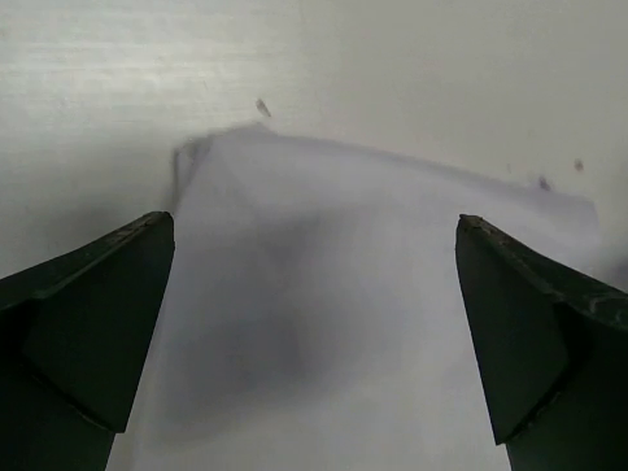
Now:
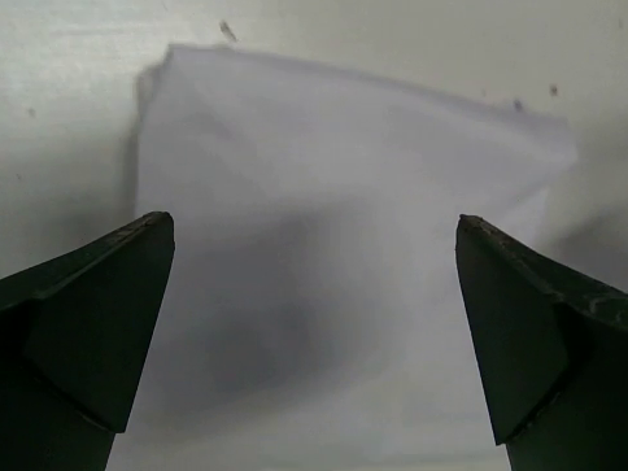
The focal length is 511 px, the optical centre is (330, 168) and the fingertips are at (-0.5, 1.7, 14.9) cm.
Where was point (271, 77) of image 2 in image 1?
[304, 155]
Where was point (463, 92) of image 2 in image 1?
[489, 169]
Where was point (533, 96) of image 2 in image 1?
[559, 172]
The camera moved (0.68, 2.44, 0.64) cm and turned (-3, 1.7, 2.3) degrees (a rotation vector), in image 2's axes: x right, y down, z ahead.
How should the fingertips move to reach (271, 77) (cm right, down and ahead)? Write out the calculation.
Match in image 1: (304, 155)
Lens distortion: small
With the camera's turn undone = (304, 155) rotated by (3, -1.7, -2.3) degrees = (288, 129)
Shift in y = 129 - 77 = 52 px
Pixels from centre = 129 - 168 = -39 px
Depth = (focal length · move down - pixels from centre · move ahead) / shift = (511 · 2.44 - (-39) · 0.64) / 52 = (1246.84 - (-24.96)) / 52 = 1271.8 / 52 = 24.5 cm
Right of the camera = (x - centre x) · depth / focal length = (271 - 330) · 24.5 / 511 = -2.8 cm
Down from the camera = (y - centre y) · depth / focal length = (77 - 168) · 24.5 / 511 = -4.4 cm
Offset = (right, down, depth) - fingertips = (-2.8, -4.4, 24.5) - (-0.5, 1.7, 14.9) = (-2.3, -6.1, 9.6) cm
Between the fingers? no
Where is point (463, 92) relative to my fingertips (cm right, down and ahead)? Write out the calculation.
Match in image 1: (489, 169)
Lens distortion: small
With the camera's turn undone = (489, 169) rotated by (3, -1.7, -2.3) degrees = (472, 136)
Shift in y = 136 - 92 = 44 px
Pixels from centre = 136 - 168 = -32 px
Depth = (focal length · move down - pixels from centre · move ahead) / shift = (511 · 2.44 - (-32) · 0.64) / 44 = (1246.84 - (-20.48)) / 44 = 1267.32 / 44 = 28.8 cm
Right of the camera = (x - centre x) · depth / focal length = (463 - 330) · 28.8 / 511 = 7.5 cm
Down from the camera = (y - centre y) · depth / focal length = (92 - 168) · 28.8 / 511 = -4.3 cm
Offset = (right, down, depth) - fingertips = (7.5, -4.3, 28.8) - (-0.5, 1.7, 14.9) = (8.0, -6.0, 13.9) cm
Between the fingers? no
